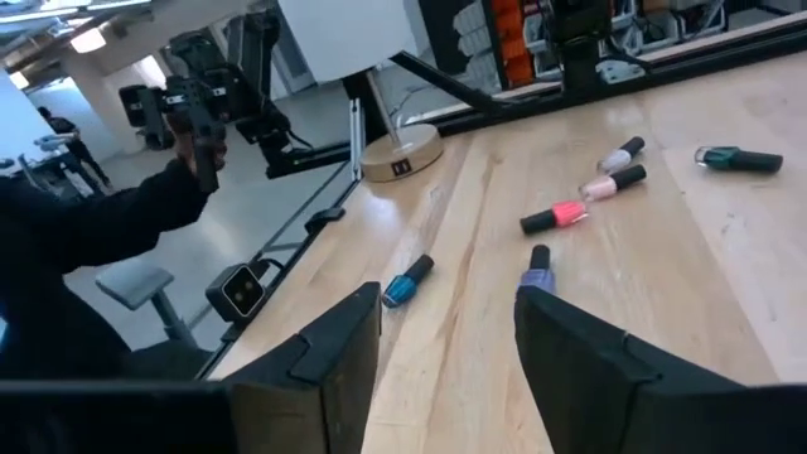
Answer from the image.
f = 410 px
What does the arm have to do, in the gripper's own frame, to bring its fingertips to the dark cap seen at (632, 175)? right by 8.3 inches / down by 1.3 inches / forward by 11.5 inches
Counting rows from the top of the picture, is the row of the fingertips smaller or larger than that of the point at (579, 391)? smaller
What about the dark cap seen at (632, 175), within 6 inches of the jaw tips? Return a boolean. false
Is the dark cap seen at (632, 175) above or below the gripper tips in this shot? above
